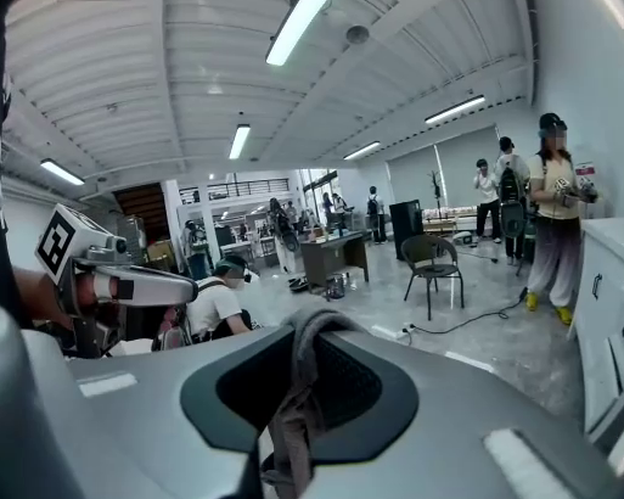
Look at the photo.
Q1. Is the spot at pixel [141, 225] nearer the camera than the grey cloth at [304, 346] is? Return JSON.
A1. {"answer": false}

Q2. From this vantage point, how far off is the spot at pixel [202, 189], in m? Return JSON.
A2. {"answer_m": 3.73}

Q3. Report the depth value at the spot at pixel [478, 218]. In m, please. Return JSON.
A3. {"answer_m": 3.35}

